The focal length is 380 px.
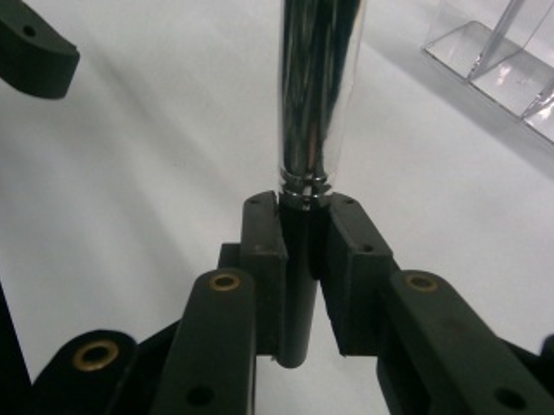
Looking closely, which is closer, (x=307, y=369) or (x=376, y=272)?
(x=376, y=272)

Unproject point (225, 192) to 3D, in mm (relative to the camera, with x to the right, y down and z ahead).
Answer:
(-29, -8, 211)

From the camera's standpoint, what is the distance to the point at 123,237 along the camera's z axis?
197 millimetres

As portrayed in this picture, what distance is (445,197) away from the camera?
0.690 feet

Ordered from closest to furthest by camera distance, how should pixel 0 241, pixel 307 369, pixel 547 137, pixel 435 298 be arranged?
pixel 435 298 < pixel 307 369 < pixel 0 241 < pixel 547 137

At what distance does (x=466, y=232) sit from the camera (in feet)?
0.657

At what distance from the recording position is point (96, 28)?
0.283 meters

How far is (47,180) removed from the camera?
0.705 ft

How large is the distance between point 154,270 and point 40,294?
0.188 ft

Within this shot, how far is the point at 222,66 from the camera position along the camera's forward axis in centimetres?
26.2

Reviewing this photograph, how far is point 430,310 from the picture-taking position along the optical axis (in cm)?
6.4

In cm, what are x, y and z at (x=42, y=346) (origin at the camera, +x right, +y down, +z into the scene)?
(-10.9, 6.5, 17.0)

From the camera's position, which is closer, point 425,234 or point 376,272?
point 376,272

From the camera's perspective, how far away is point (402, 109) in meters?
0.243

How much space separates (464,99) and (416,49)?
54mm

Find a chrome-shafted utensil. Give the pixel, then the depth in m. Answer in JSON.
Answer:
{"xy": [319, 95], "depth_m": 0.076}

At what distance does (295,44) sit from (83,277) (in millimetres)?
167

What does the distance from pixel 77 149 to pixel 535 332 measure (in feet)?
0.863
